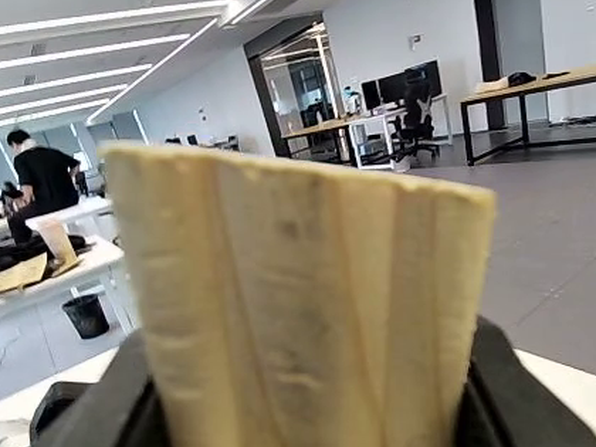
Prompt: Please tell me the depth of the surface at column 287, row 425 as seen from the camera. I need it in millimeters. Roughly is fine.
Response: 61

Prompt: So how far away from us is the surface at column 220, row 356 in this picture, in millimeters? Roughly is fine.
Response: 61

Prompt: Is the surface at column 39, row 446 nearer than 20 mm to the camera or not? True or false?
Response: false

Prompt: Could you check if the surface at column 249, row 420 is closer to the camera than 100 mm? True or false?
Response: true

